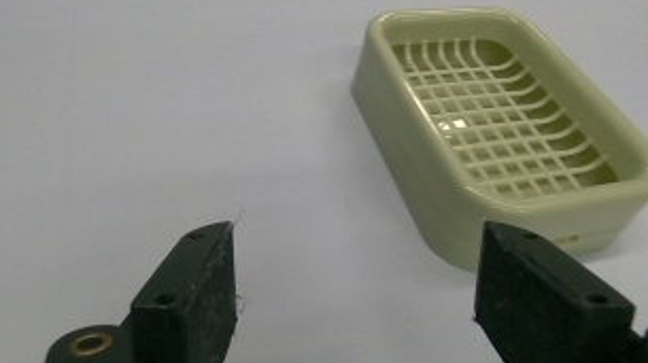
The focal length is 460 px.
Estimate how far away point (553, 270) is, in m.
0.079
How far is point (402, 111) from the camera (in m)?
0.179
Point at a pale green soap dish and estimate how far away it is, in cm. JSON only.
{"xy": [513, 149], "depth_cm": 19.1}
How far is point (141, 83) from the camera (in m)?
0.216
